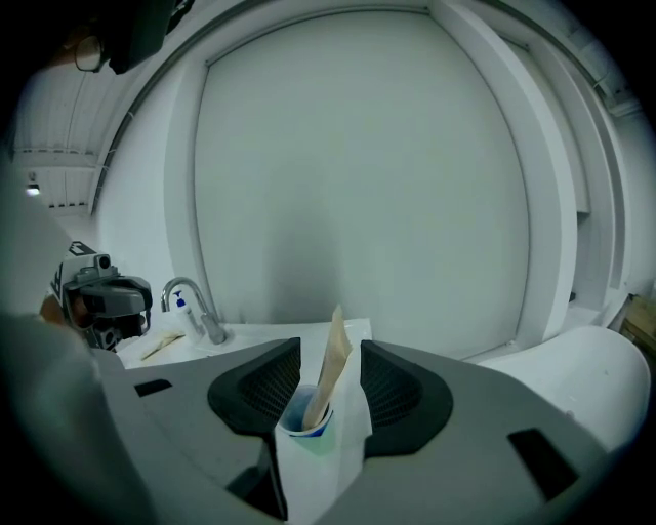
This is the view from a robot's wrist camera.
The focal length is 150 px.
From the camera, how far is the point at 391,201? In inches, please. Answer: 18.0 inches
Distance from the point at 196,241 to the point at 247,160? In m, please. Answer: 0.454 metres
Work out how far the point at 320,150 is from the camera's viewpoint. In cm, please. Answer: 46.2 centimetres
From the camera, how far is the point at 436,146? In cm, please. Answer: 38.9 centimetres
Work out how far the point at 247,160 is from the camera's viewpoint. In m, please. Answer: 0.511 metres
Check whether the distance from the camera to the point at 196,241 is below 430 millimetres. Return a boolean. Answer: False
